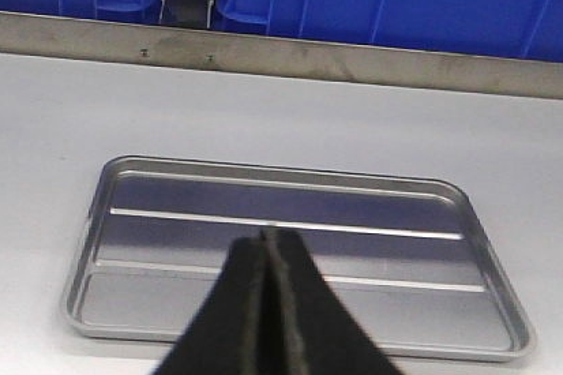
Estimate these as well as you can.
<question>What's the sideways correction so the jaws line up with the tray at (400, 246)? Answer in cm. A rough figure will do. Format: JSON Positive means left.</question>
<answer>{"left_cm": -8}</answer>
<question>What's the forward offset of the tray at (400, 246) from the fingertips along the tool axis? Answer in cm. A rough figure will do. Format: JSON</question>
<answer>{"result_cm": 25}</answer>
